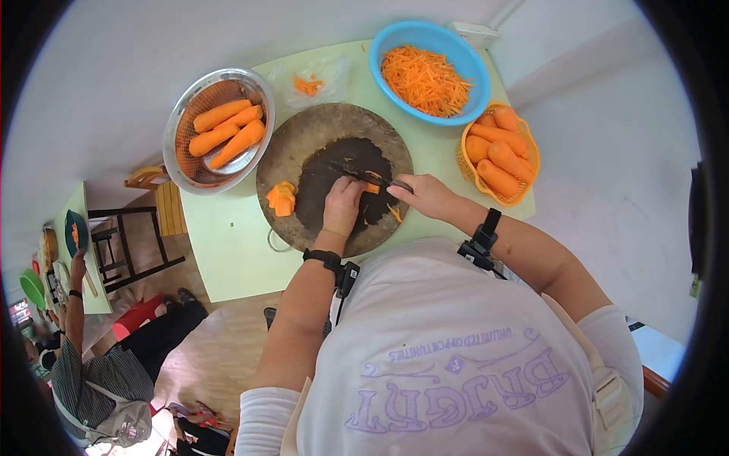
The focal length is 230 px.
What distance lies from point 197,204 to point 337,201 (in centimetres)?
38.1

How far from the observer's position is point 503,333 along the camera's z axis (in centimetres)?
15.2

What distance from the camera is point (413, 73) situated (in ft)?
1.362

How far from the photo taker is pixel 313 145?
1.570 ft

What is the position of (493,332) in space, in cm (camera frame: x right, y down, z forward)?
(12.2, 9.6, 15.6)

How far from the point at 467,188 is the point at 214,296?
72.5 cm

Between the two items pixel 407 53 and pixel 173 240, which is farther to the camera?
pixel 173 240

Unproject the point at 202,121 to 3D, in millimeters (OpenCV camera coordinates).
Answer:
(-372, -248, 453)

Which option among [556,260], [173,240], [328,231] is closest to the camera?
[556,260]

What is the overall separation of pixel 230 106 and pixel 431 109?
0.477 meters

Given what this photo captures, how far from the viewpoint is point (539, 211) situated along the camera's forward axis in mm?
1864

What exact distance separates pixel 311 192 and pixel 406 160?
0.216 meters

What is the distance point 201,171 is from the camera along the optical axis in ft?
1.588

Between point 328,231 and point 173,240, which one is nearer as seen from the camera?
point 328,231

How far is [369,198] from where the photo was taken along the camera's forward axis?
496 millimetres

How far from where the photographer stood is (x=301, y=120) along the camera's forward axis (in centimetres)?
47.4

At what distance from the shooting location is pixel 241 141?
0.466 m

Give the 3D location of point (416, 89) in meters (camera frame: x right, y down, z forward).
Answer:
(0.138, -0.282, 0.432)

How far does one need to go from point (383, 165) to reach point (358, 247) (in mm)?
182

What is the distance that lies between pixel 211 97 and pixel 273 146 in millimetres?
239

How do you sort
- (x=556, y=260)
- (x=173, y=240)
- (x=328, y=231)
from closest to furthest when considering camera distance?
1. (x=556, y=260)
2. (x=328, y=231)
3. (x=173, y=240)

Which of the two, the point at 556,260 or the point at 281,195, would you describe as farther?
the point at 281,195

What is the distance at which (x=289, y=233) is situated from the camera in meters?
0.491
